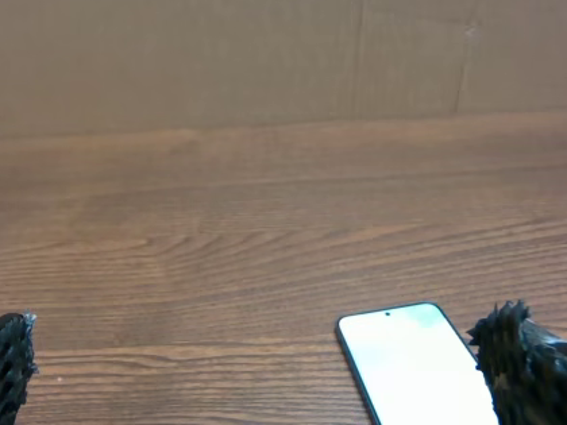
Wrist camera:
how much sideways and how much vertical for the gripper to target the phone -> You'd go 10.7 cm to the right and 14.9 cm down.
With 7 cm more along my pointing direction, would I still be short of the phone? -> yes
